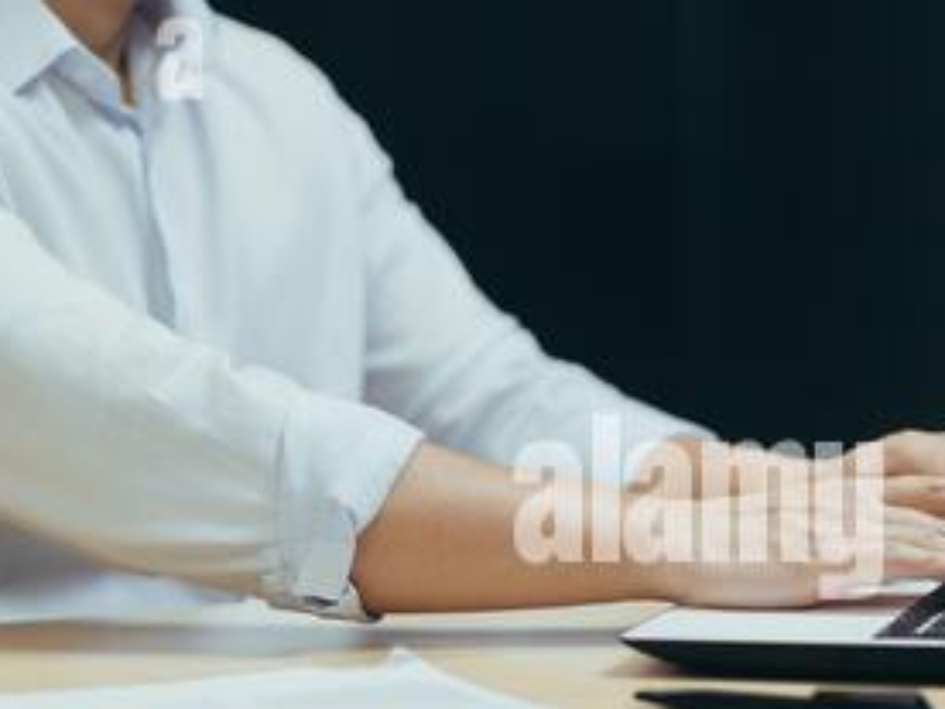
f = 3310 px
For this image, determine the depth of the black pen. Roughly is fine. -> 4 feet.
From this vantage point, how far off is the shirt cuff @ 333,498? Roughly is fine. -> 5 feet.
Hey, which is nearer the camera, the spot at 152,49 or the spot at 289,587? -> The spot at 289,587.
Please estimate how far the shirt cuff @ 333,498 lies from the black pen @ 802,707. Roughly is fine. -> 1 foot.
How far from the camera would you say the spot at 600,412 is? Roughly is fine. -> 6 feet.
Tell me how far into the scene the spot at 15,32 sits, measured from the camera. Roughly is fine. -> 6 feet.
